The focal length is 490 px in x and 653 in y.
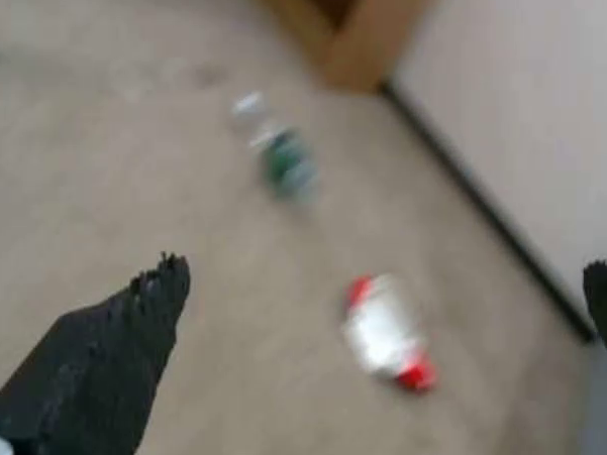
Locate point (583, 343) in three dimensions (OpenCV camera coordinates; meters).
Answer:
(0.757, 0.235, 1.246)

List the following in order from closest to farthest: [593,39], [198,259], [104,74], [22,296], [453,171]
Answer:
[22,296]
[198,259]
[104,74]
[593,39]
[453,171]

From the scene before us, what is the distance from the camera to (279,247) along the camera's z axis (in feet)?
2.24

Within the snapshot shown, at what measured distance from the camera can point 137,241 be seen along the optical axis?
1.756 feet

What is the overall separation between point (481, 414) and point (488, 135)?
818 millimetres

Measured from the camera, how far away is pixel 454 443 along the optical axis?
2.141 ft

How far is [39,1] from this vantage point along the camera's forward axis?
0.69 m

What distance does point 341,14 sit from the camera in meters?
1.45

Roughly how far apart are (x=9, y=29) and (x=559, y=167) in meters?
1.24

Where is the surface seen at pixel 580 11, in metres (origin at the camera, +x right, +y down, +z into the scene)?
(0.722, -0.423, 1.247)

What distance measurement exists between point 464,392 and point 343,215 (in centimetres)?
29.9

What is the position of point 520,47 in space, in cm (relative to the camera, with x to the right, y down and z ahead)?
(60.0, -37.1, 133.2)

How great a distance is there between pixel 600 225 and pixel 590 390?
447 mm

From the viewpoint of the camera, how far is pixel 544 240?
1.33 meters

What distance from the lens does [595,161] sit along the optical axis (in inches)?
49.03

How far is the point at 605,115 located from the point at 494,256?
408 millimetres

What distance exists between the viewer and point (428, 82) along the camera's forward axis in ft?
4.83

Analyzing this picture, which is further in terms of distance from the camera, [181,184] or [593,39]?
[593,39]

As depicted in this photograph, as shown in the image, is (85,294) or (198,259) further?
(198,259)

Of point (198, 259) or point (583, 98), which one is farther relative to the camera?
point (583, 98)

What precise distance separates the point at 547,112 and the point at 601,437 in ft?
2.58

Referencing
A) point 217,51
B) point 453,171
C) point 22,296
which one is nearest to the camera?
point 22,296

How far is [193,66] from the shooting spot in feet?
2.78
